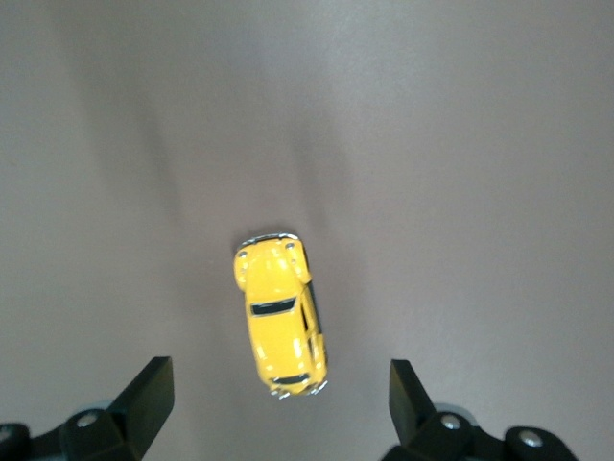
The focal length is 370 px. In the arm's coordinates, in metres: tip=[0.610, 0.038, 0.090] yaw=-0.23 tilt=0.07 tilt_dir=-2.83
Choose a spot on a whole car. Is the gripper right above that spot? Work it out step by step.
Whole car: at (280, 315)
Where the gripper would land: (295, 317)
Error right in the image ~ -0.010 m
Error up in the image ~ 0.002 m
Image right, in the arm's axes = (cos(yaw), sin(yaw)) = (cos(-0.23), sin(-0.23)) = (0.974, -0.228)
Image up, in the arm's axes = (-sin(yaw), cos(yaw)) = (0.228, 0.974)
Move = error right * image right + error up * image up = -0.010 * (0.974, -0.228) + 0.002 * (0.228, 0.974) = (-0.009, 0.004) m
Goal = tip + move = (0.610, 0.038) + (-0.009, 0.004) = (0.601, 0.042) m
Distance to move = sqrt((-0.009)**2 + 0.004**2) = 0.010 m
Lined up (within 0.02 m)? 0.010 < 0.02, so yes
